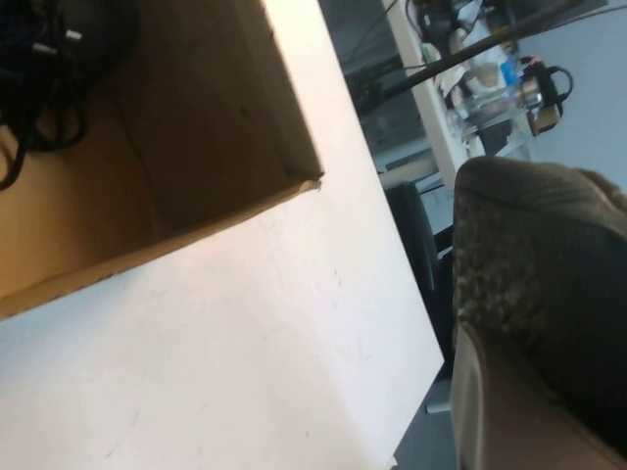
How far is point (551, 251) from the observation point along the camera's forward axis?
109 mm

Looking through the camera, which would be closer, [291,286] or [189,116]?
[189,116]

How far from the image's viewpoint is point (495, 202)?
124mm

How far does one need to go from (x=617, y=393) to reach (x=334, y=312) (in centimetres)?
49.8

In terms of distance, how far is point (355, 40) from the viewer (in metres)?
1.83

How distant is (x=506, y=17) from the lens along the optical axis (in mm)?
1807

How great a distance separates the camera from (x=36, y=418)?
0.29 meters

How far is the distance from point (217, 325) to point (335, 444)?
0.17 meters

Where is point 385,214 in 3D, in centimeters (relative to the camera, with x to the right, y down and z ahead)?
(10.0, -4.4, 78.7)

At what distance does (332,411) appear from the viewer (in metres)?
0.53

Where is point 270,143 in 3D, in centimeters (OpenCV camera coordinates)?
(-2.3, -6.1, 34.3)

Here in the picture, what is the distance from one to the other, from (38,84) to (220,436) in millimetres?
241

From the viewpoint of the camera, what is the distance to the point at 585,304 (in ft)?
0.34

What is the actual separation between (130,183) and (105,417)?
144 mm

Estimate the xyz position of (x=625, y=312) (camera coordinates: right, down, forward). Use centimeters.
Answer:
(5.1, 1.0, 9.6)

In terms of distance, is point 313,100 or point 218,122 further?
point 313,100

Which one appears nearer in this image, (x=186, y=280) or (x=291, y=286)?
(x=186, y=280)

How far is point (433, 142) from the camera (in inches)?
48.47

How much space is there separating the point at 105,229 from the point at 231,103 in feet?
0.35

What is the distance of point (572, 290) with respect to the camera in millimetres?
105

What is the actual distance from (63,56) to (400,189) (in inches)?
46.79

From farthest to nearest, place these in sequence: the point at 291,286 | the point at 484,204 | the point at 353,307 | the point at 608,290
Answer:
1. the point at 353,307
2. the point at 291,286
3. the point at 484,204
4. the point at 608,290

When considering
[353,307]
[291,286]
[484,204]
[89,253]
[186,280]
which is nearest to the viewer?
[484,204]
